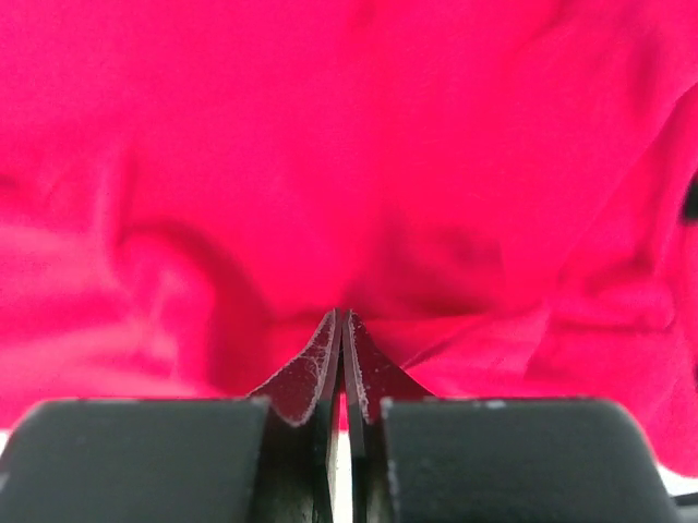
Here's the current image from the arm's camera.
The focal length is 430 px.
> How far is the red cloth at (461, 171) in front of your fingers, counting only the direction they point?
0.033 meters
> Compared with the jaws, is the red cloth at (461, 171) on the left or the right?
right
